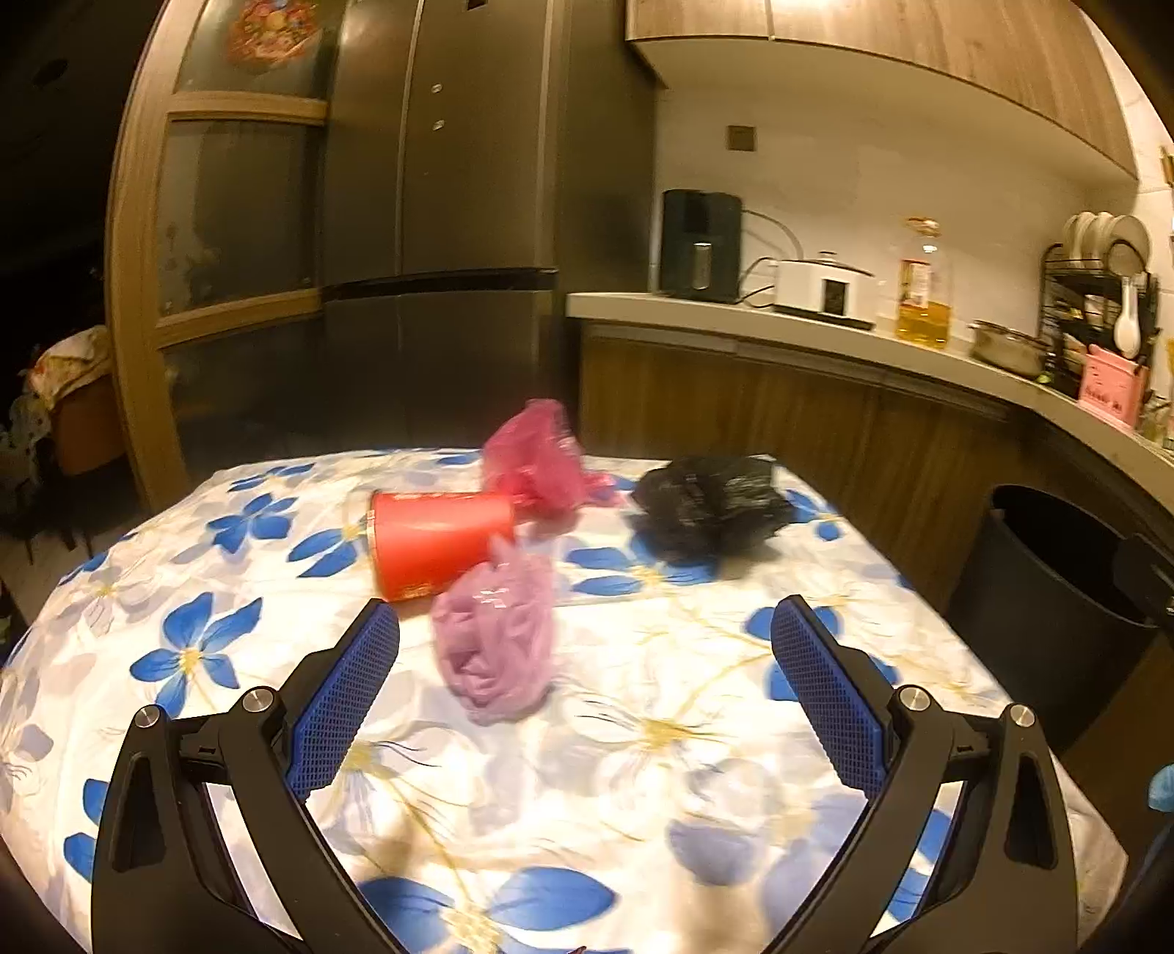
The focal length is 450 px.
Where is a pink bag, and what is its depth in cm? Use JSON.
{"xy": [532, 461], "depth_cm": 31.9}
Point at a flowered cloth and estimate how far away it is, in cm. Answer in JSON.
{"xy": [666, 806], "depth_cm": 14.8}
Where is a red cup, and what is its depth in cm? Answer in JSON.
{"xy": [425, 538], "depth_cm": 23.6}
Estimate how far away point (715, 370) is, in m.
0.833
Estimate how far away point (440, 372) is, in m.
0.933
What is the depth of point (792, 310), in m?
0.944
